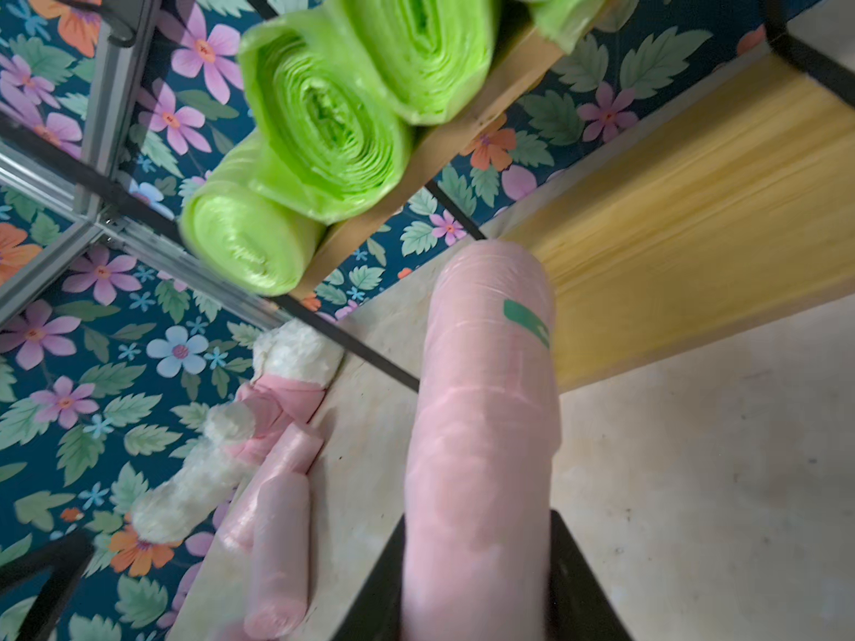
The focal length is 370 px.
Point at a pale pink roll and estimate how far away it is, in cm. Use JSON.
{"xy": [275, 606], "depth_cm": 30.7}
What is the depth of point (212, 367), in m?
0.694
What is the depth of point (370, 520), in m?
0.329
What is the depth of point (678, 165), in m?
0.275
